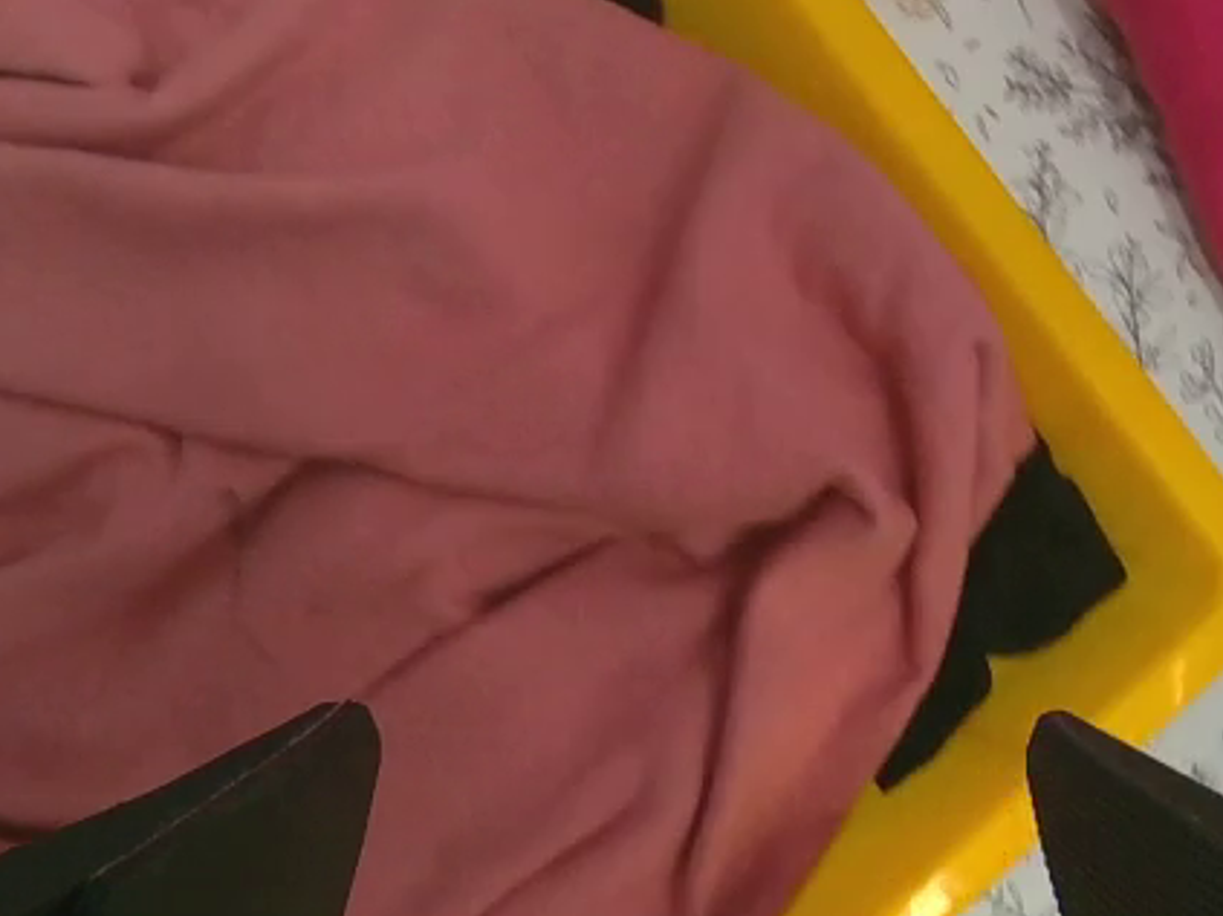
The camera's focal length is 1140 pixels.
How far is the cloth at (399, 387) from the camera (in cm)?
20.7
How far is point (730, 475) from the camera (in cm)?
20.4
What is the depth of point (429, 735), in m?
0.218
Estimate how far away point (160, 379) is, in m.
0.191
